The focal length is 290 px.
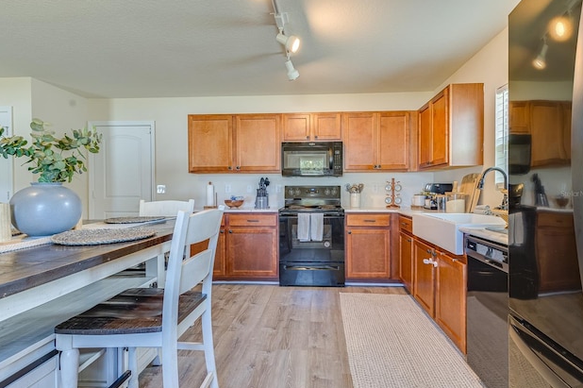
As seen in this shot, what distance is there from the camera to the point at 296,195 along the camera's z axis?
3.80 meters

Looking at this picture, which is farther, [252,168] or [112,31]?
[252,168]

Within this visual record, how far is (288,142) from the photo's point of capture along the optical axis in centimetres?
360

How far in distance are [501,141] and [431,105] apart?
83 centimetres

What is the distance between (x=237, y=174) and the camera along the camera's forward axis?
396 cm

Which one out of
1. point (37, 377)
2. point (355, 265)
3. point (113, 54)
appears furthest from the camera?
point (355, 265)

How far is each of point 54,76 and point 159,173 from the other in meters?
1.54

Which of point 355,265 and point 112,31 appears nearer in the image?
point 112,31

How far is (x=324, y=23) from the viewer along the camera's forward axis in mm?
2175

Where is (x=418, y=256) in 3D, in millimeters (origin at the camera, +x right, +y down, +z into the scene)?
(1151, 564, 2614)

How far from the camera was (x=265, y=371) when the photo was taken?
5.85 ft

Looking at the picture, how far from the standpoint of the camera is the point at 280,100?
3.91 metres

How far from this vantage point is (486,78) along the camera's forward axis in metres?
2.50

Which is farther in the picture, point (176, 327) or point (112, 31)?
point (112, 31)

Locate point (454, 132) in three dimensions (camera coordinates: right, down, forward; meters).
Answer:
(1.43, -0.54, 2.53)

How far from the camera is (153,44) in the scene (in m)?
2.53

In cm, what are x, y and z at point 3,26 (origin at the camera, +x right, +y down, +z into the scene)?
(-224, -130, 225)

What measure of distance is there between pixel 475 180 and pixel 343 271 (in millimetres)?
1623

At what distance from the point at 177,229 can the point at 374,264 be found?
2734 mm

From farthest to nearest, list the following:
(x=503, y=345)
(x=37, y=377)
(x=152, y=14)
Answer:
(x=152, y=14) > (x=503, y=345) > (x=37, y=377)

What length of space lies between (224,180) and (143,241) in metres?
2.93

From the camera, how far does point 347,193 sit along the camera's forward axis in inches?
152

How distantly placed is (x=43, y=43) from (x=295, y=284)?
10.9 feet
